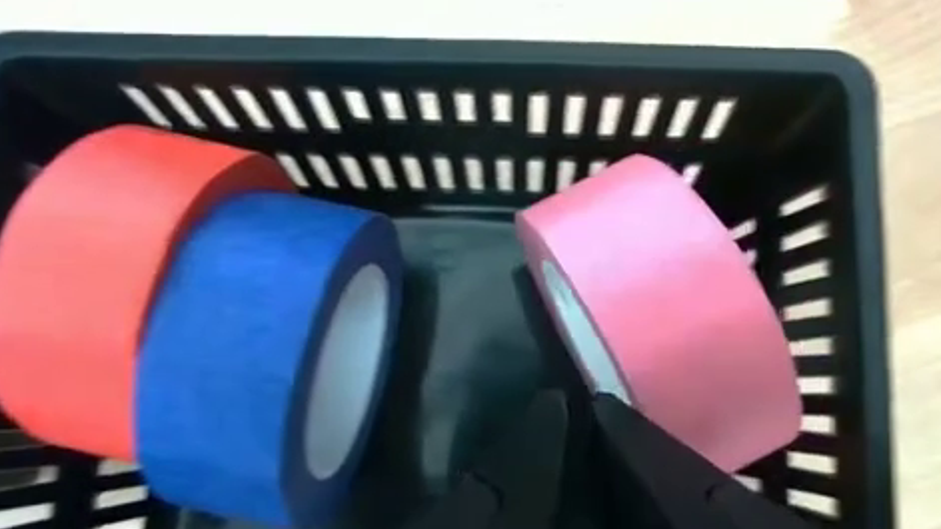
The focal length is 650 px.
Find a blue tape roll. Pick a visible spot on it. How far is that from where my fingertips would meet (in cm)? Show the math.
Where the fingertips would meet: pixel (582, 424), depth ≈ 10.9 cm
Blue tape roll: pixel (268, 336), depth ≈ 10.1 cm
Ahead = object depth - fingertip depth = 10.1 - 10.9 = -0.8 cm
Right of the fingertips ≈ -5.0 cm
Down from the fingertips ≈ -1.5 cm
Total distance = √(ahead² + right² + down²) = √((-0.8)² + (-5.0)² + (-1.5)²) = 5.3 cm
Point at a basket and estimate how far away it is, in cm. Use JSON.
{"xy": [428, 130], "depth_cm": 12.9}
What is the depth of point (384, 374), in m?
0.15
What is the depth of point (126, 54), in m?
0.11
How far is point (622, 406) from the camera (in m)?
0.10
